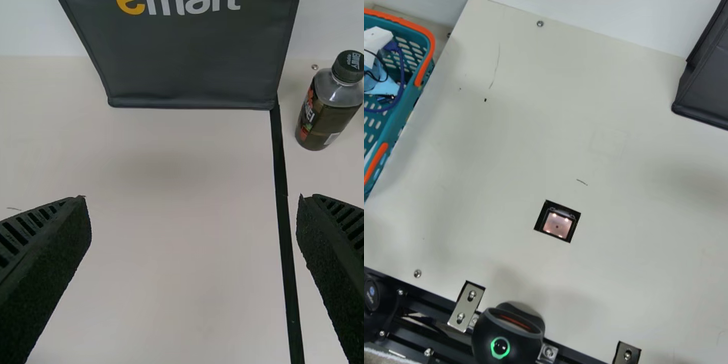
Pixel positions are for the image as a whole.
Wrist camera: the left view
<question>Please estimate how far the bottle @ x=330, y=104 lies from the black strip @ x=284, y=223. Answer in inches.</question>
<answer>7.2 inches.</answer>
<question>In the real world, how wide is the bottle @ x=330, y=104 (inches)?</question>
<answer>2.9 inches.</answer>
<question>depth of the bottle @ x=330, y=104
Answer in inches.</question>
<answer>15.9 inches.</answer>
